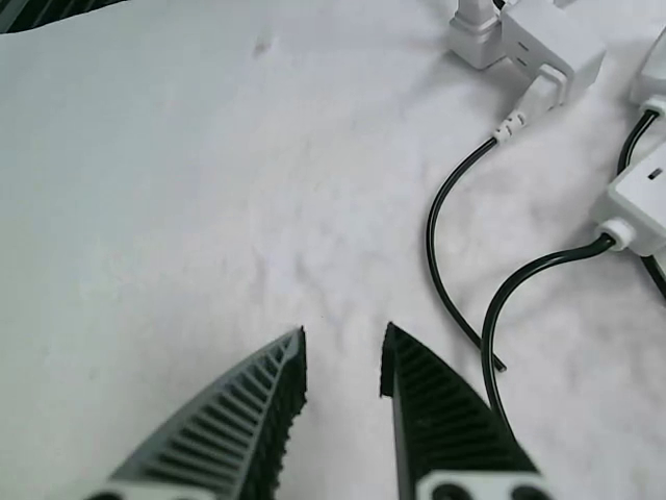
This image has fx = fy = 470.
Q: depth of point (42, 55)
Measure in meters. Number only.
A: 0.428
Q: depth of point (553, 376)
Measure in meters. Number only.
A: 0.172
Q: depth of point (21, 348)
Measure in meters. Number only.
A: 0.252
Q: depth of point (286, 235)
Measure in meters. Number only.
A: 0.241
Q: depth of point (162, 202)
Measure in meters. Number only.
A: 0.280
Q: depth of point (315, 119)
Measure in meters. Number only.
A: 0.280
